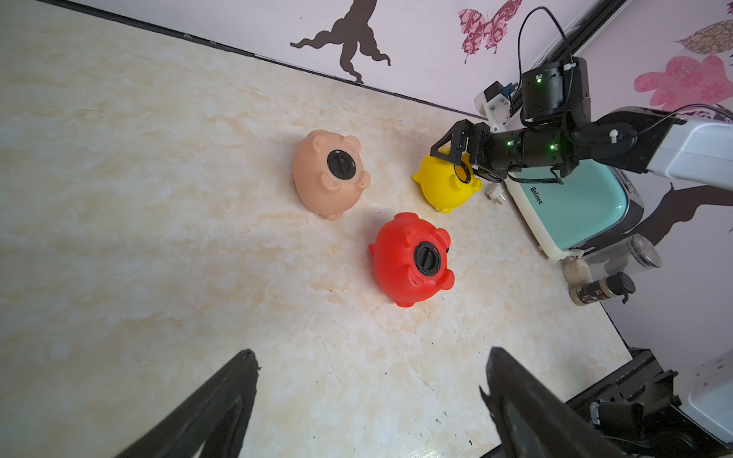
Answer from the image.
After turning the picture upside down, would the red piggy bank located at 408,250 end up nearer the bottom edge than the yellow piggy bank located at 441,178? No
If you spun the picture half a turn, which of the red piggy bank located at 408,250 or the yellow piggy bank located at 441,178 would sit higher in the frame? The red piggy bank
